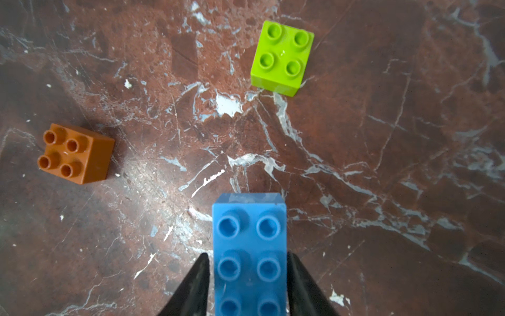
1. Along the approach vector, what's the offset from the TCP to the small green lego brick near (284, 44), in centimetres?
approximately 6.4 centimetres
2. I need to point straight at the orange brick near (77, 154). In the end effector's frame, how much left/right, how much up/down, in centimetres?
11.6 centimetres left and 3.7 centimetres up
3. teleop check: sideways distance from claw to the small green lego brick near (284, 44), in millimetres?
22 millimetres right
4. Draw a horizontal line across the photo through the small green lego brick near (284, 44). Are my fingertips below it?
yes
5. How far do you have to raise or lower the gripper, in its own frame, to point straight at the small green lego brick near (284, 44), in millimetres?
98 millimetres up
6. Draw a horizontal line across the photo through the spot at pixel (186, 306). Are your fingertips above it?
yes
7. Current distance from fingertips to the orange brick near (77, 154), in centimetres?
approximately 13.0 centimetres
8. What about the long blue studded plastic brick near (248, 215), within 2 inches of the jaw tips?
yes
